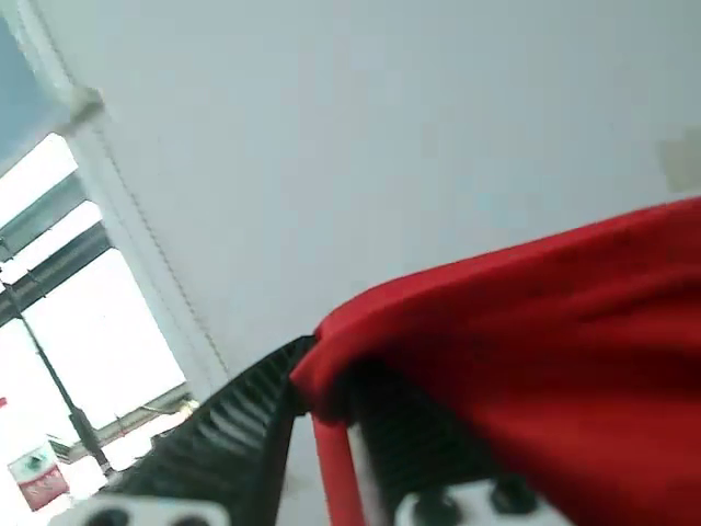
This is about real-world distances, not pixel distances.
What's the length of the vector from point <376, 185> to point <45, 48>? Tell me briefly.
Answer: ~0.405 m
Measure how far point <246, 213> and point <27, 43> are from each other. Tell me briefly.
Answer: Approximately 0.320 m.
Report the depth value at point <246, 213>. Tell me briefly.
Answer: Maybe 0.546 m.
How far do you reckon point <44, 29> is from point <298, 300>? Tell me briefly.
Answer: About 0.422 m apart.
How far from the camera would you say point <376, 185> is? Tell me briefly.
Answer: About 0.530 m.
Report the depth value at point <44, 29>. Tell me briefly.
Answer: Roughly 0.558 m from the viewpoint.
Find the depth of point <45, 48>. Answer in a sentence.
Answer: It's 0.557 m away.
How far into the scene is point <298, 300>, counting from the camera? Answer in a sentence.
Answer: I'd say 0.544 m.
